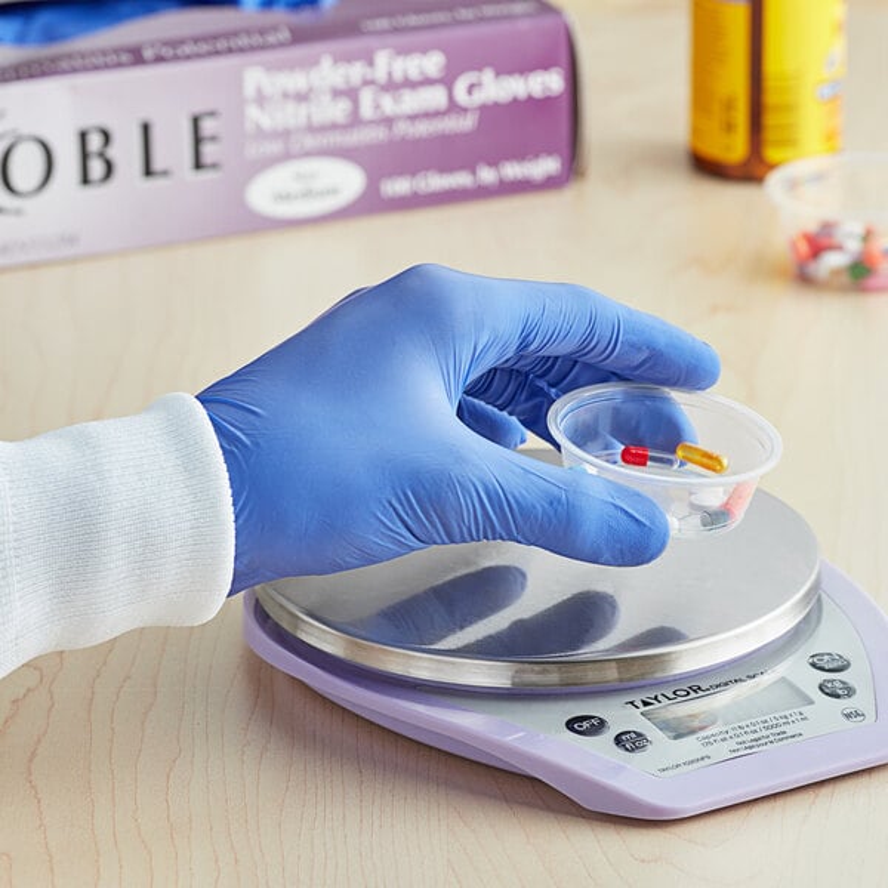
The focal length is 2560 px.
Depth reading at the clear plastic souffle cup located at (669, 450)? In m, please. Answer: 0.736
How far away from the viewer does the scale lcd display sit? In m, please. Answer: 0.667
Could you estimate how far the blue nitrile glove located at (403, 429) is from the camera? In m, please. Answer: 0.668
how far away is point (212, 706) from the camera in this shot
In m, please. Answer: 0.697
